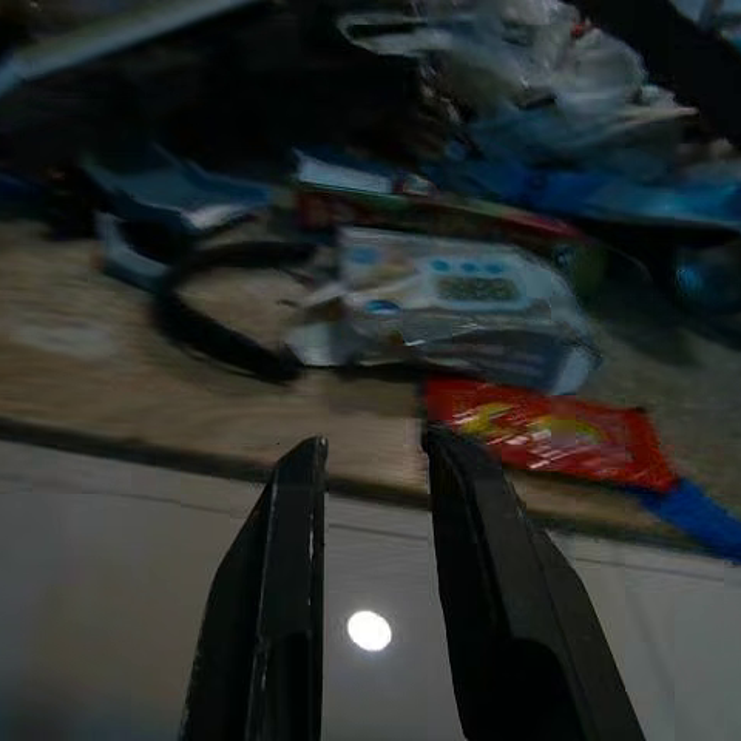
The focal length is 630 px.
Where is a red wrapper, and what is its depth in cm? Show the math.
Position in the image: (567, 436)
Edge pixels: (428, 413), (661, 453)
Apparent size = √((661 - 428)² + (453 - 413)²) = 236 px
Actual size ≈ 7.1 cm
Distance = focal length · actual size / apparent size = 630 · 7.1 / 236 = 19.0 cm
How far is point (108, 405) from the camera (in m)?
0.180
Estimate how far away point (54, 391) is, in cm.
18.2
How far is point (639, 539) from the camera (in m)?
0.168
